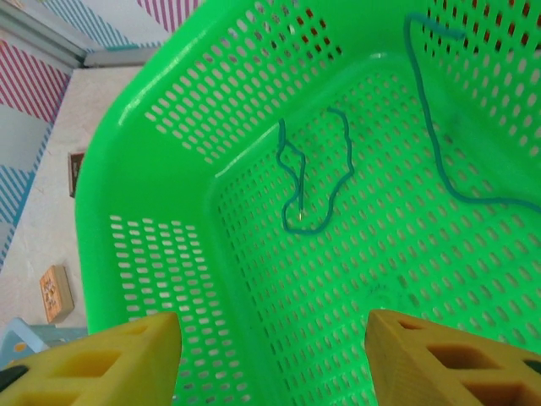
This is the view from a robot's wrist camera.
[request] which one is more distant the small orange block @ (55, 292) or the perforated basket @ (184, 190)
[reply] The small orange block.
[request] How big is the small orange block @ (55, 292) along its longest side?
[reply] 6.3 cm.
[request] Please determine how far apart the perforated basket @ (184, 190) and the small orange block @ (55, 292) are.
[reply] 22.3 cm.
